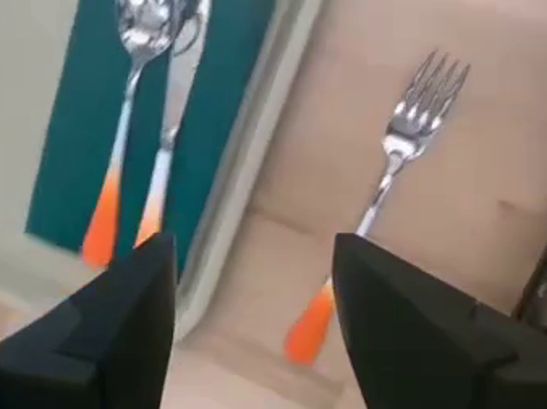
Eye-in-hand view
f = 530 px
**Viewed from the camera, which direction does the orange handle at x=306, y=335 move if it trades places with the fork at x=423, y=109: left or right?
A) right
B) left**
A)

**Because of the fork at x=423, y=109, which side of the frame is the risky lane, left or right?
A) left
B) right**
B)

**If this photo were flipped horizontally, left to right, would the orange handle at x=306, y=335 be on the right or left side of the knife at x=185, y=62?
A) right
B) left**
B)

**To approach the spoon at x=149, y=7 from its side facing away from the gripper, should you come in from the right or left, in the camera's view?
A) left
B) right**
A)

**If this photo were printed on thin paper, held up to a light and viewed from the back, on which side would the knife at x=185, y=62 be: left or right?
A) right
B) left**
A)

